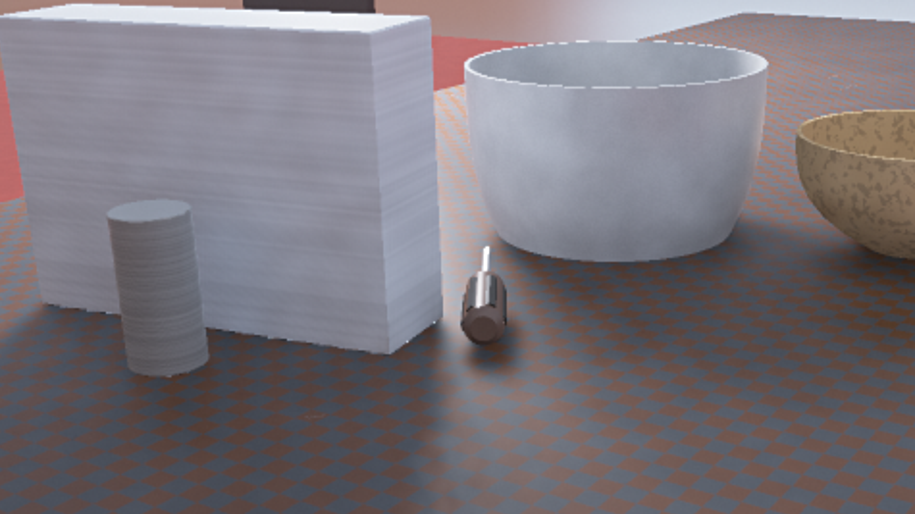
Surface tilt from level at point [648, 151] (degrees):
86°
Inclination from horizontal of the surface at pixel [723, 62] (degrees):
90°
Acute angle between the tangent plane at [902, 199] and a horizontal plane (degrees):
77°
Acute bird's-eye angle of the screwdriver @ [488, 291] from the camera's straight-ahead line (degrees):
3°
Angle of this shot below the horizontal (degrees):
17°
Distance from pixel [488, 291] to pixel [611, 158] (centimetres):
10 cm
